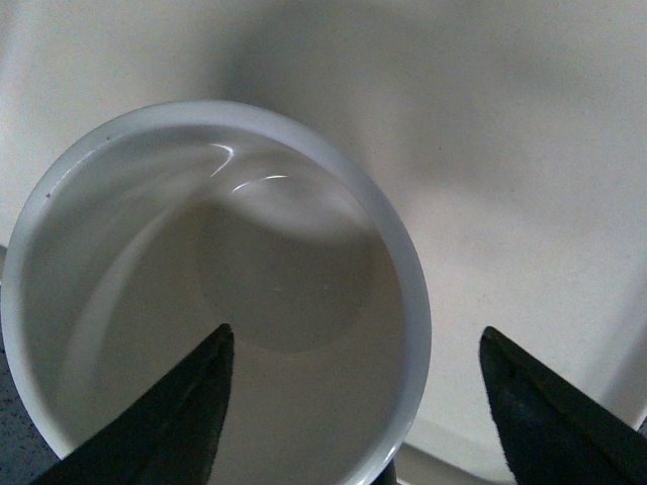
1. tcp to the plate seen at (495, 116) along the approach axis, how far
Approximately 79 millimetres.
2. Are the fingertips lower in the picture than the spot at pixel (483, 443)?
No.
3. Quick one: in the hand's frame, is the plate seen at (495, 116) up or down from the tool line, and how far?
Go 37 millimetres up.
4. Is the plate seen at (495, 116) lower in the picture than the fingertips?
No.
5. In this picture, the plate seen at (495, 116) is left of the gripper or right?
Easy: right.
